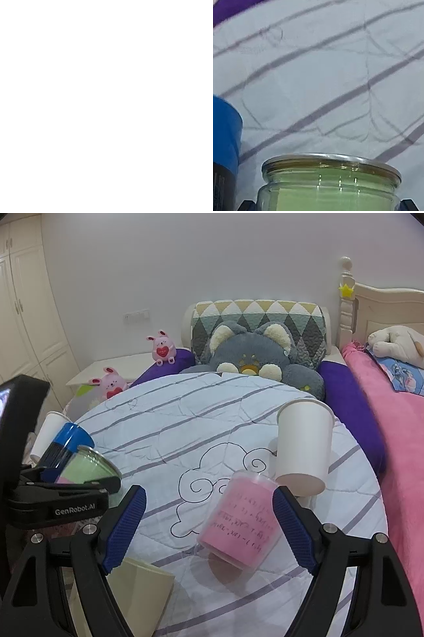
Quick one: depth of the spot at 329,170? Answer: 90 mm
camera to the spot at 302,158 distance pls Answer: 92 mm
Guess how far the round quilted table at 371,86 is from the lens. Answer: 207 mm
farther from camera: the spot at 218,138 than the spot at 318,129? (Y/N) Answer: N
Quick one: depth of the spot at 295,19? Answer: 272 mm
